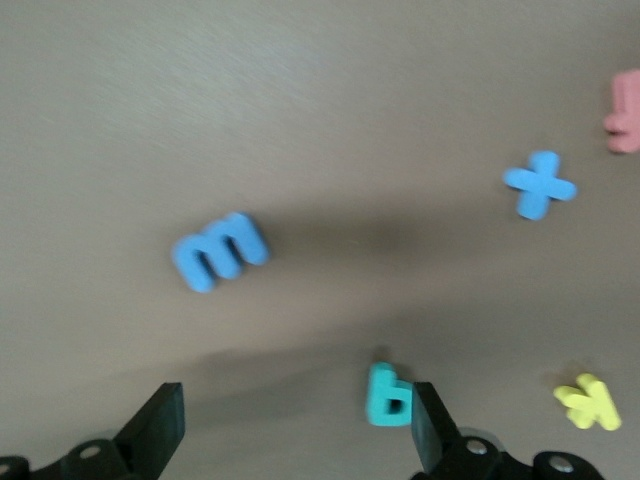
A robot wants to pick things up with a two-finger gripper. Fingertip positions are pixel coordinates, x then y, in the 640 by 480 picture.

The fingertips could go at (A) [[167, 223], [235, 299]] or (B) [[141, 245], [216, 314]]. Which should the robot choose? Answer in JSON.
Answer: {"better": "A", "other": "slips"}

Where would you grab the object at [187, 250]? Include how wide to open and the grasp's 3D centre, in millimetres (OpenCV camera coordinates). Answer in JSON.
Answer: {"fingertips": [[193, 203], [246, 294]], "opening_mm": 47, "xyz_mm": [-45, 3, 172]}

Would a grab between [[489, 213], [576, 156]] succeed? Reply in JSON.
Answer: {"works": true}

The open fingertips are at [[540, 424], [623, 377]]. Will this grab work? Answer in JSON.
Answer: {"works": true}

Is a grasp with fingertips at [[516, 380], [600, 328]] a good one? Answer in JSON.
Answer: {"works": false, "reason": "misses"}

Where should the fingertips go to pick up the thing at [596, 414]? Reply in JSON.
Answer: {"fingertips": [[548, 424], [619, 381]]}

